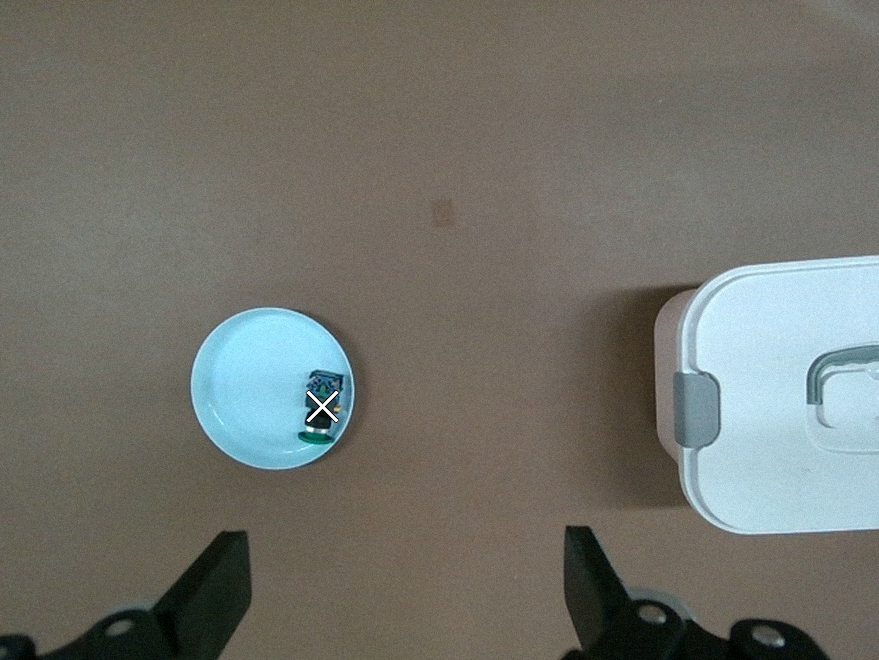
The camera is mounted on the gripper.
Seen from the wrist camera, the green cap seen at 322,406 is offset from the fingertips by 0.124 m to the left.
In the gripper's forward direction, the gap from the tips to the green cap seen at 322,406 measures 0.416 m.
